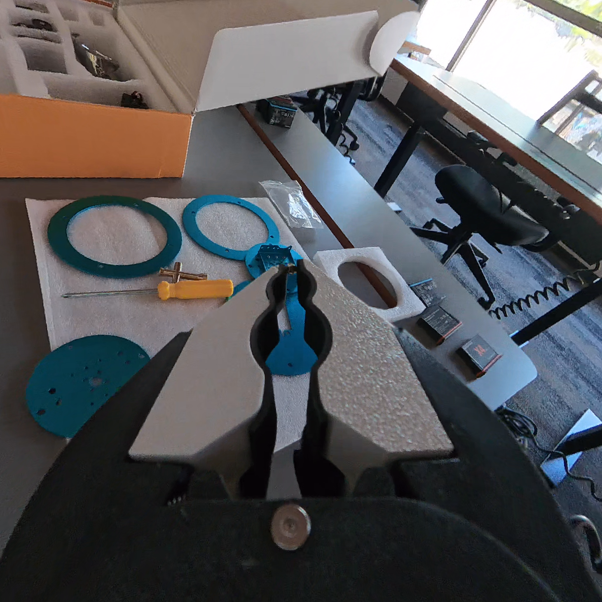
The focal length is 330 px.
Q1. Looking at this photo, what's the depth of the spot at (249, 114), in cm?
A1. Roughly 64.1cm.

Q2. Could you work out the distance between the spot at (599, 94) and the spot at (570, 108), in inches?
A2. Close to 3.9in.

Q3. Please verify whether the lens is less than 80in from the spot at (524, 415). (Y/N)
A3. Y.

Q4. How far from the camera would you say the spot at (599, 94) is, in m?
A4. I'd estimate 1.477m.

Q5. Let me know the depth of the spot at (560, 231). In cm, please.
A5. It's about 103.0cm away.

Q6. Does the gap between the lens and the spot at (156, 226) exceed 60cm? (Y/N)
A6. N.

